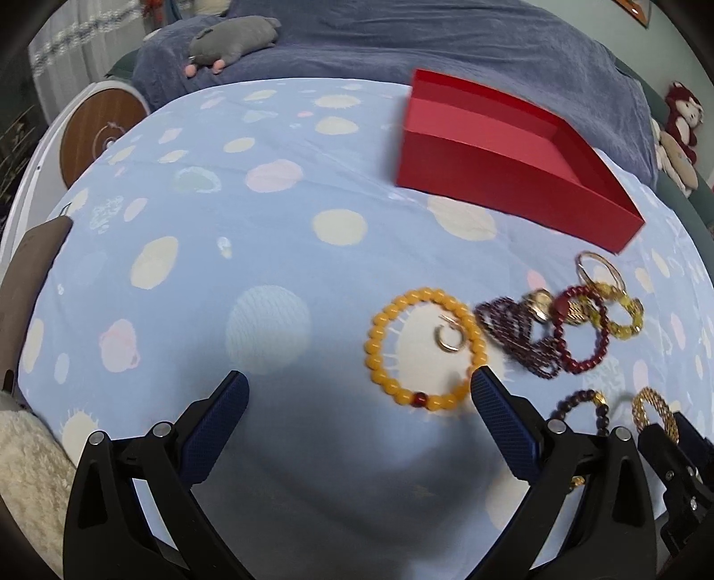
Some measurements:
(1) Is the gap between the camera and the surface at column 143, row 306 smaller than 30 centimetres? True or false?
Solution: True
(2) which is deeper the surface at column 519, row 338 or the surface at column 338, row 246
Solution: The surface at column 338, row 246
(3) Which one is more in the foreground, the surface at column 242, row 116 or the surface at column 370, row 92?
Solution: The surface at column 242, row 116
(4) How far apart, point to point, are the surface at column 222, row 366 and the surface at column 338, row 246? (Unit: centimetres)
Solution: Around 9 centimetres
(5) Not the pixel distance, the real one: how far is the surface at column 143, row 306 from the surface at column 147, row 418? (Unit: centimetres)
Solution: Around 7 centimetres
